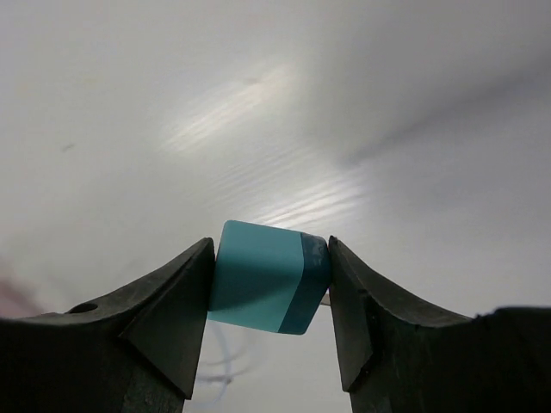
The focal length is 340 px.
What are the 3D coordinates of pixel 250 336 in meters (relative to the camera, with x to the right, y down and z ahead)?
(-0.030, 0.123, 0.313)

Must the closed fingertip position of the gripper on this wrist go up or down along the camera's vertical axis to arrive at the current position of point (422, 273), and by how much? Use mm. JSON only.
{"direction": "down", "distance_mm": 31}

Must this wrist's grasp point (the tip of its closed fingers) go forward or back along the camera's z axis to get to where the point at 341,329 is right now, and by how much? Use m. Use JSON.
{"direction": "back", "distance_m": 0.037}

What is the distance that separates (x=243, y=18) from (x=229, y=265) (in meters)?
0.158

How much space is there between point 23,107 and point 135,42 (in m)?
0.128

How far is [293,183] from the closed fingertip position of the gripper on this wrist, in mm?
98

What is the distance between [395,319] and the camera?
63mm

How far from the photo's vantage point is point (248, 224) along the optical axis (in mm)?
142

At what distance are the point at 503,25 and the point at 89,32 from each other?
0.260 metres

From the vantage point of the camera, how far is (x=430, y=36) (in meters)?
0.184

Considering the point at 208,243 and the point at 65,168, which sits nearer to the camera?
the point at 208,243

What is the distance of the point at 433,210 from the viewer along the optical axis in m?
0.222

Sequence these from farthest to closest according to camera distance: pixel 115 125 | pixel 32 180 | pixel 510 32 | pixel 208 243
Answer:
pixel 32 180, pixel 115 125, pixel 510 32, pixel 208 243

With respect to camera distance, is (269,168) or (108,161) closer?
(269,168)

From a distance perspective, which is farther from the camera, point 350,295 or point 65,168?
point 65,168

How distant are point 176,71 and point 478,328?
239 mm

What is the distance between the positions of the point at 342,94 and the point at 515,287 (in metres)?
0.175

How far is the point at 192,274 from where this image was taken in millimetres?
113

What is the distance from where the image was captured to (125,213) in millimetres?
295

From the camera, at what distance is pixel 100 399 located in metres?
0.064

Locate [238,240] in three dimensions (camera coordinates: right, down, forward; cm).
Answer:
(-1.7, 1.4, 13.3)

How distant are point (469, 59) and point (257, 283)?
6.51 inches

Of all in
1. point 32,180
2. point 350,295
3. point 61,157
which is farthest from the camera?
point 32,180

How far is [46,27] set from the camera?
0.800 ft

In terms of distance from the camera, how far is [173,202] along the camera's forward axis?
27.6cm

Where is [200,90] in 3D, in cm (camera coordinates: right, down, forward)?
(-5.6, -7.8, 23.2)

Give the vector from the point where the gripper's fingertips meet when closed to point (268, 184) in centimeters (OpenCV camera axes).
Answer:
(-0.5, -3.3, 9.7)
